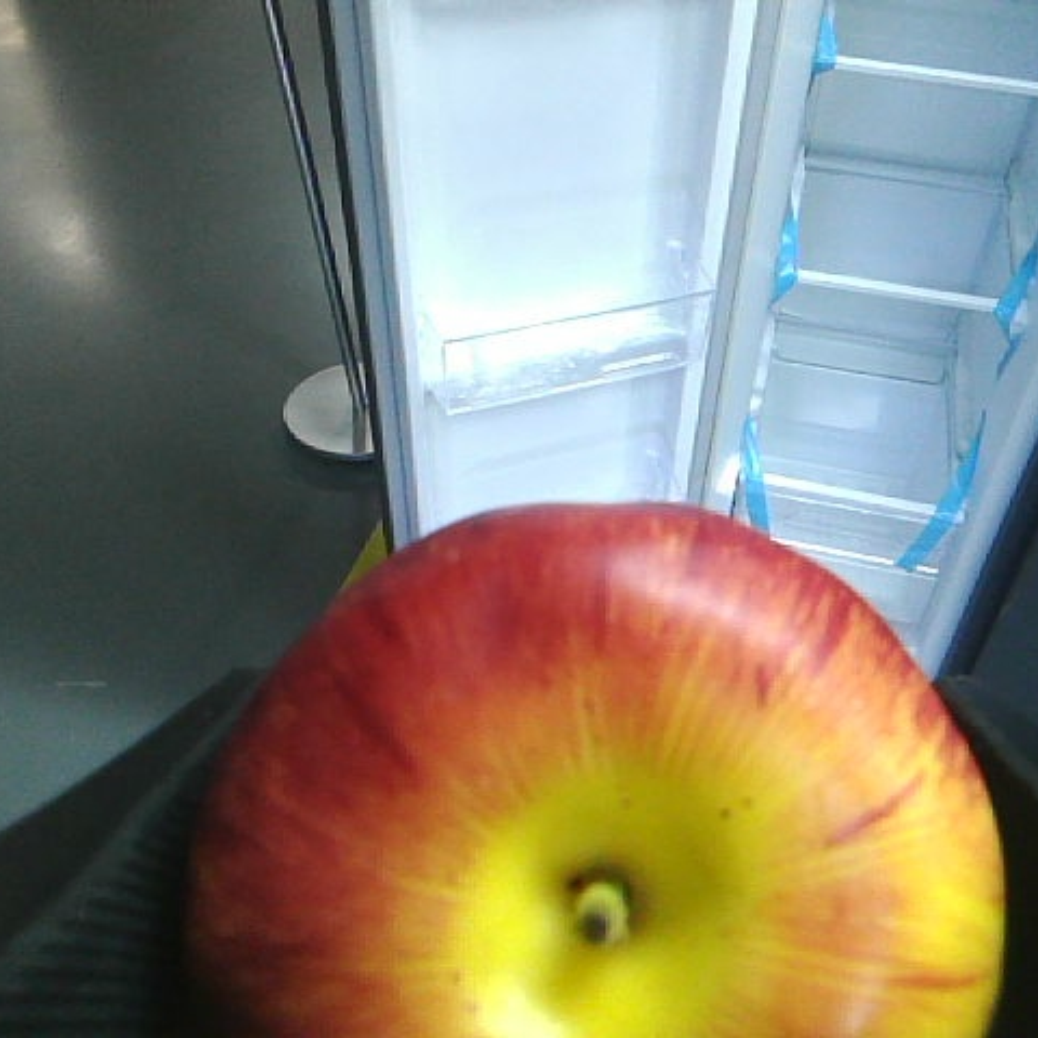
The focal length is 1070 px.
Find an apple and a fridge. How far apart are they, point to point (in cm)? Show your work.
Apple: at (595, 773), depth: about 8.7 cm
Fridge: at (777, 264), depth: about 126.4 cm
Gap in the image plane: about 35.1 cm
Depth gap = 126.4 - 8.7 = 117.7 cm
Distance = sqrt(gap in the image plane^2 + depth gap^2) = sqrt(35.1^2 + 117.7^2) = 122.8 cm
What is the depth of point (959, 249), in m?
1.559
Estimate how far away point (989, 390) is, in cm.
138.2
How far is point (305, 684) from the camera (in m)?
0.091
